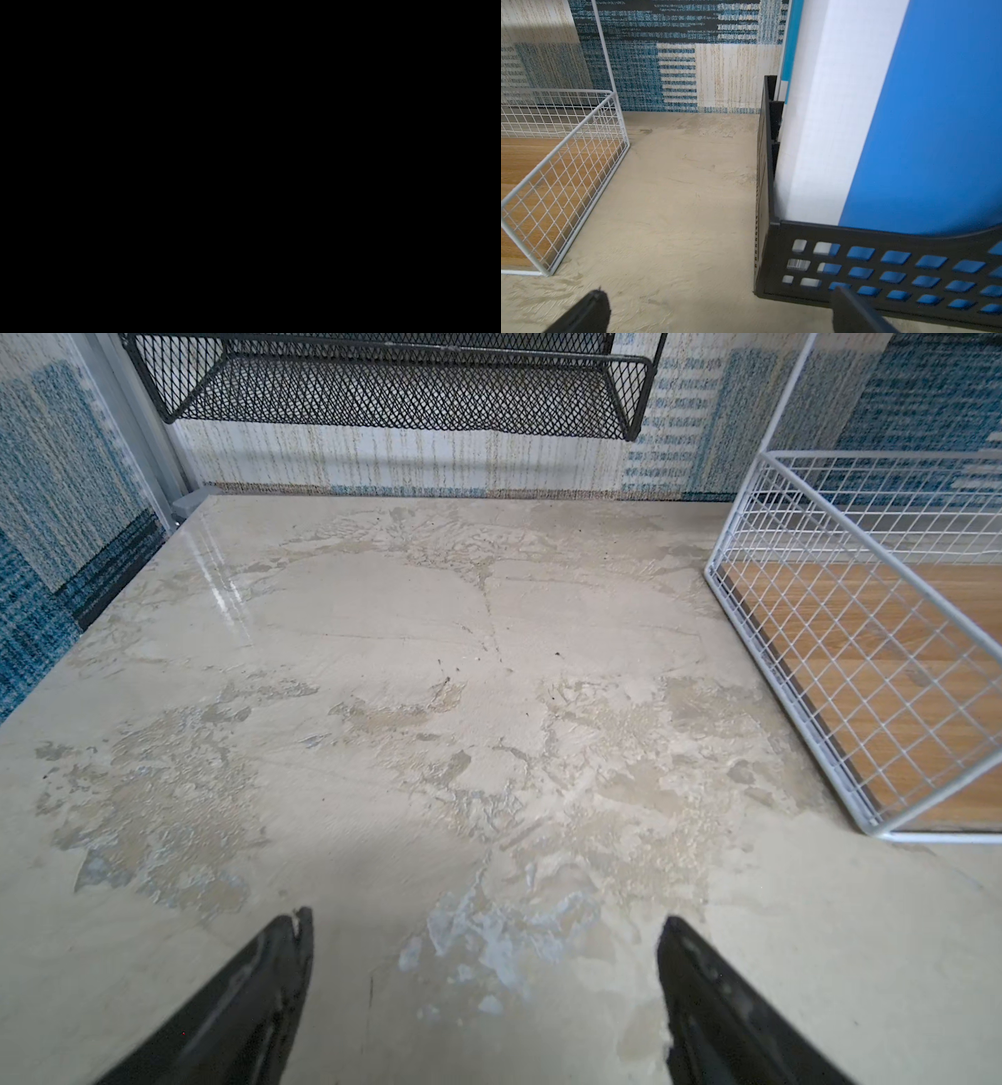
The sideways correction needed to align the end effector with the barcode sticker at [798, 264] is 2 inches right.
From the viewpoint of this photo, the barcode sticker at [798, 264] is 7 inches away.
